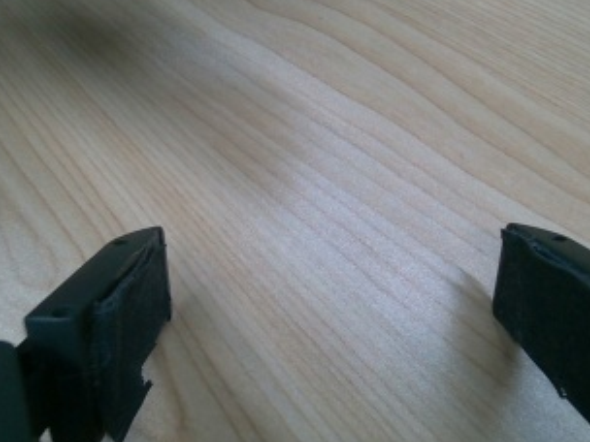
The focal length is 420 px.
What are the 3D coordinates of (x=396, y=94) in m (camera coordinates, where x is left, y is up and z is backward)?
(-0.033, 0.041, -0.136)

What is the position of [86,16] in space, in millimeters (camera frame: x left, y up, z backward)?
(77, 76, -155)

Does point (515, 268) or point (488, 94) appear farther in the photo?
point (488, 94)

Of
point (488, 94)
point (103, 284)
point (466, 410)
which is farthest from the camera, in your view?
point (488, 94)

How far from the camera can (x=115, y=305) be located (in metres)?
0.063

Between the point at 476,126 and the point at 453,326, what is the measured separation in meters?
0.064

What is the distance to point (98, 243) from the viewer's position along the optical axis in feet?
0.362

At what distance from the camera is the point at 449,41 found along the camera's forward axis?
14.9 centimetres

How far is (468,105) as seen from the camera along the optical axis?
134 mm

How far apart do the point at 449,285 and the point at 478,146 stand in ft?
0.154

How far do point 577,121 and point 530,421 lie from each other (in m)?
0.093

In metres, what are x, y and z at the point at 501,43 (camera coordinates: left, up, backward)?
(-0.073, 0.063, -0.148)

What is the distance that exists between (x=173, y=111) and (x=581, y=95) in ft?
0.431

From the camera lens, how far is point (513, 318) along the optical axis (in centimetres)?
8.6

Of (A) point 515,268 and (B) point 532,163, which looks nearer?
(A) point 515,268

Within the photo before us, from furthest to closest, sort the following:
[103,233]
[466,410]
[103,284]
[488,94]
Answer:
[488,94], [103,233], [466,410], [103,284]

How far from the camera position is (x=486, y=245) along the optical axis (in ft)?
0.362

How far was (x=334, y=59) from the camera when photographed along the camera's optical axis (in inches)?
5.67

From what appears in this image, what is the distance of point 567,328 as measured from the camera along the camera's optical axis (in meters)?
0.072

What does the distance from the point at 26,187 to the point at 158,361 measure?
0.065 meters

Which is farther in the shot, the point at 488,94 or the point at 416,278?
the point at 488,94

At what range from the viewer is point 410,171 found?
12.1 cm

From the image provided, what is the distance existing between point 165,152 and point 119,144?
15 mm
